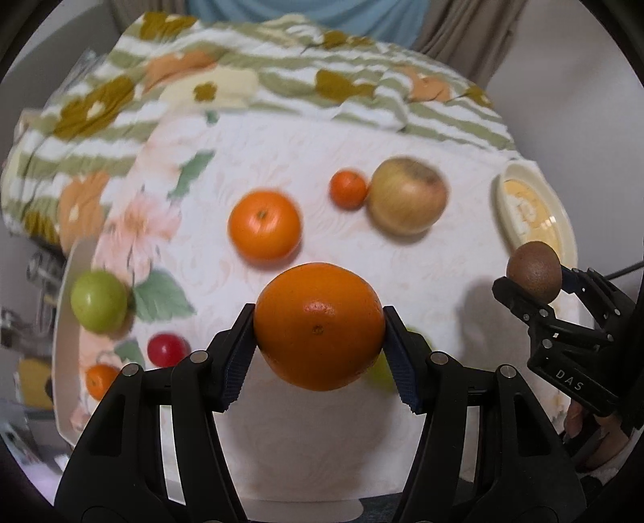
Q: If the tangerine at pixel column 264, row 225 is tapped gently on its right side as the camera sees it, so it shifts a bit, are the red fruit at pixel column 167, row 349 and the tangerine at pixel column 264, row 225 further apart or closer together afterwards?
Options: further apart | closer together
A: closer together
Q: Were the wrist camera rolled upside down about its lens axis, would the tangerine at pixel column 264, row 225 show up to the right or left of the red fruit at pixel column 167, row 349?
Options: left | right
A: left
